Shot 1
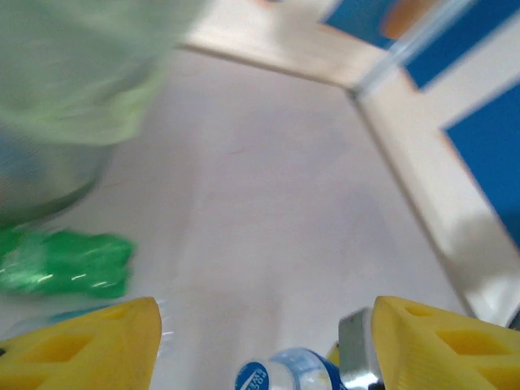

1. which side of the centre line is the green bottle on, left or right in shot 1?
left
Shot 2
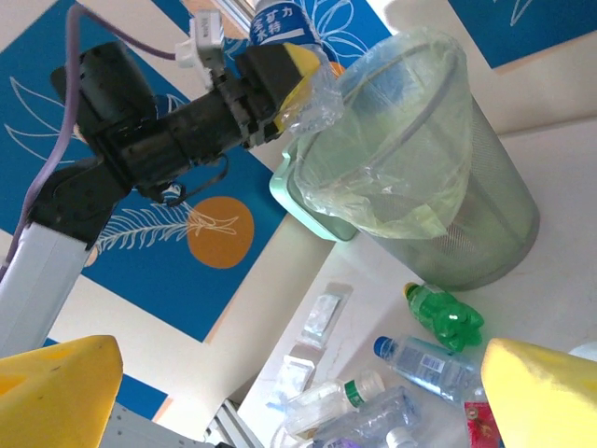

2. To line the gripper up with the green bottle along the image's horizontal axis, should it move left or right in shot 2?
right
